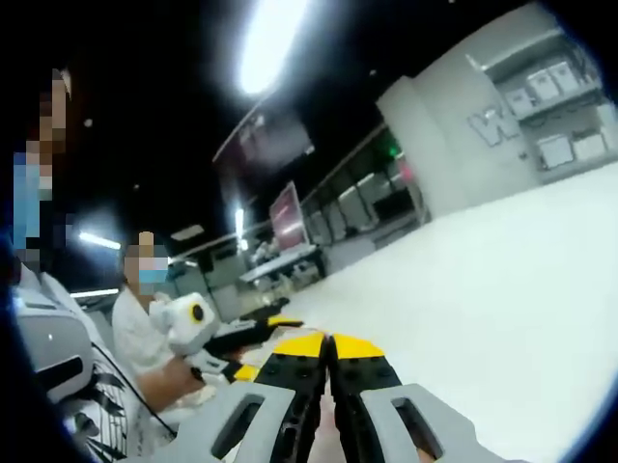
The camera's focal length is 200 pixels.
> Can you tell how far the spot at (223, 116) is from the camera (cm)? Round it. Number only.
205
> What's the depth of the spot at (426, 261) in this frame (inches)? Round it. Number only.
18
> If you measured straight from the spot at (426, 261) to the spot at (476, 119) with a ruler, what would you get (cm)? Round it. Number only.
289
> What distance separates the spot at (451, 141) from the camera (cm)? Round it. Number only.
230
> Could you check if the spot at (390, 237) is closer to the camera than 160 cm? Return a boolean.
false
